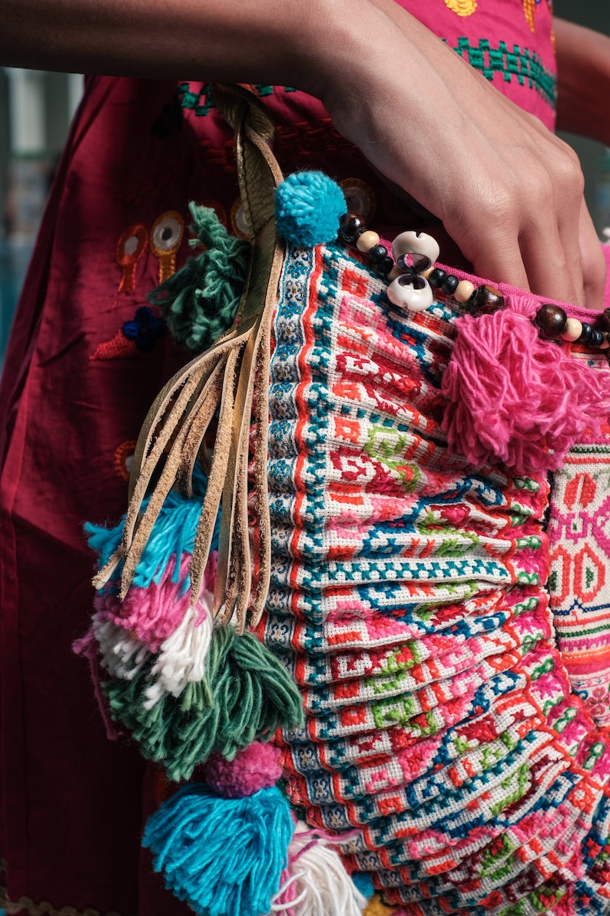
gripper opening for the turquoise pom pom located at 309,209 ... 28 mm
the pink pom pom located at 244,771 end-to-end length ... 28 mm
the blue yarn tassel located at 160,537 grasp width ... 48 mm
